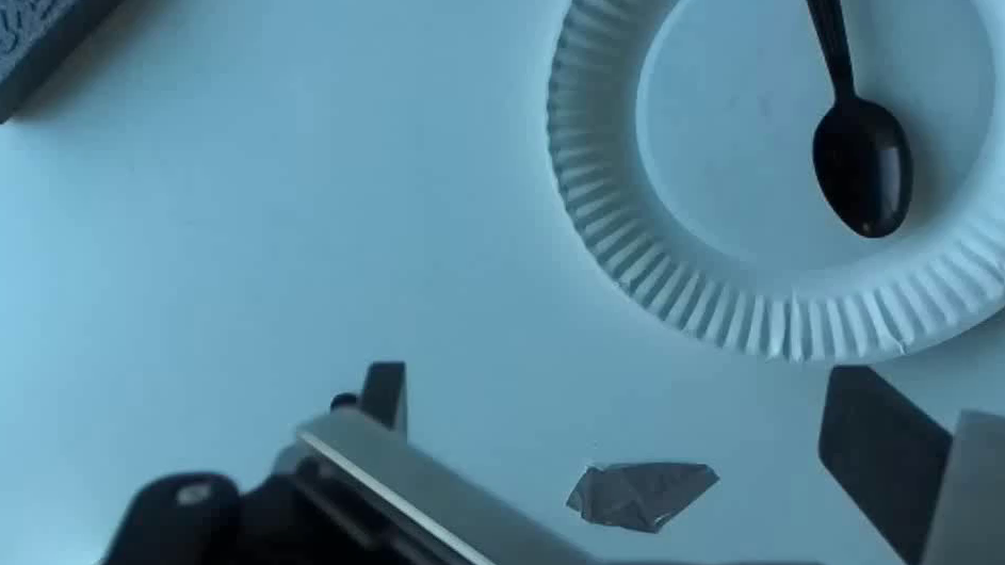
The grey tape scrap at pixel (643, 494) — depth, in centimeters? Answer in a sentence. Relative to the camera, the grey tape scrap at pixel (643, 494) sits at a depth of 39.1cm.
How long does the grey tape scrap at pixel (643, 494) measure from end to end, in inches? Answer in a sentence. The physical length of the grey tape scrap at pixel (643, 494) comes to roughly 2.5in.
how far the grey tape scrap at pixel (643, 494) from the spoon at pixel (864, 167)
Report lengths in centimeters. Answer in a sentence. The direct distance between the grey tape scrap at pixel (643, 494) and the spoon at pixel (864, 167) works out to 18.5cm.
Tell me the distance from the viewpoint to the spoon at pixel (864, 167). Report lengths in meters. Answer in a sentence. The spoon at pixel (864, 167) appears at a camera distance of 0.320m.
